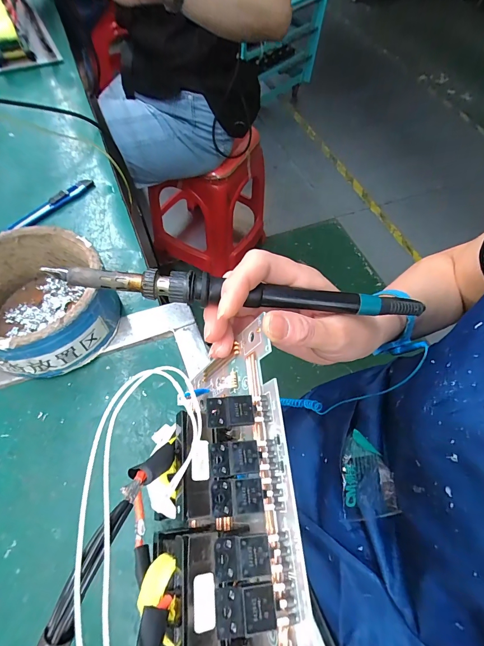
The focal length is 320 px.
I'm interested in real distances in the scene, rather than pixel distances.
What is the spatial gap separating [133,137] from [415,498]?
33.09 inches

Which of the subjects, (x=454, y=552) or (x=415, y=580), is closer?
(x=454, y=552)

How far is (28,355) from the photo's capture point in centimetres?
24.2

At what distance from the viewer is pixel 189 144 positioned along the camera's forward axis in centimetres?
78.4

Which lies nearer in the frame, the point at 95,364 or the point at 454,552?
the point at 454,552

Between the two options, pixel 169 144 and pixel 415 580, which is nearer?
pixel 415 580

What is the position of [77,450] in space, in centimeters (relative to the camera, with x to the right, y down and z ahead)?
(-13.6, 10.4, 26.0)

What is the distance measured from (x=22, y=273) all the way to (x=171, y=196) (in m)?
1.298

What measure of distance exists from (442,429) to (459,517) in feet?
0.173

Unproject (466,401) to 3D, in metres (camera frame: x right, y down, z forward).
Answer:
(0.142, 0.049, 0.200)

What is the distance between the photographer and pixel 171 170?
0.829 meters

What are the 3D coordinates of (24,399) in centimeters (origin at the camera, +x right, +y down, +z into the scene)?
(-18.9, 6.7, 27.5)

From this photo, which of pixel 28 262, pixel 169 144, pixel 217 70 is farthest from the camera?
pixel 169 144

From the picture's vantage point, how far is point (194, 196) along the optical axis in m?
1.002

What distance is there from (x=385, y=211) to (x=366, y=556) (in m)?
1.629

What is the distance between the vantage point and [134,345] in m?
0.307

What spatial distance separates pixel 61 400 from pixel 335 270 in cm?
129.6

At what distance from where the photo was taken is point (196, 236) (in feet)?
5.027

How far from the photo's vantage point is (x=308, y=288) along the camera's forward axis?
8.11 inches

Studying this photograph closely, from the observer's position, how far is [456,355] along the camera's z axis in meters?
0.223

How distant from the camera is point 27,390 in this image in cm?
27.8

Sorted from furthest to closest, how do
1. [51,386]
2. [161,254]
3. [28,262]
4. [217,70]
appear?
[161,254], [217,70], [28,262], [51,386]

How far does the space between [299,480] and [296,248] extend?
1178 mm
